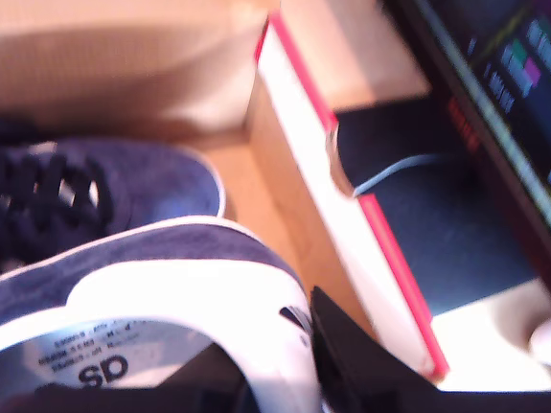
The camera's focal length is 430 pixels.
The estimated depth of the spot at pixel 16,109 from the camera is 26 cm.
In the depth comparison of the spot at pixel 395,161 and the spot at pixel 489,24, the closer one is the spot at pixel 489,24.
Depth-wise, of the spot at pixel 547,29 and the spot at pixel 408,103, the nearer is the spot at pixel 547,29.
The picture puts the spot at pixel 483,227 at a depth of 35 cm.
